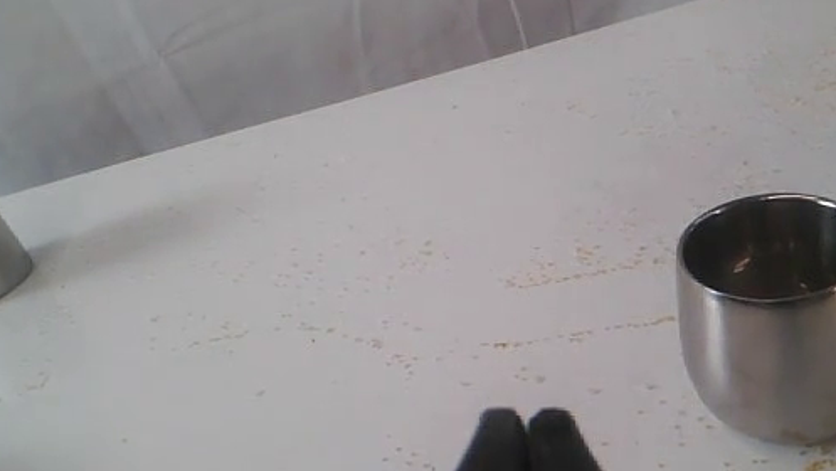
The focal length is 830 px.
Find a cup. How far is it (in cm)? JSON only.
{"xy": [784, 313], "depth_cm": 27.2}
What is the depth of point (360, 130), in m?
0.661
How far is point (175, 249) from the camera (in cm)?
55.8
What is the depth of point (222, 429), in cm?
39.6
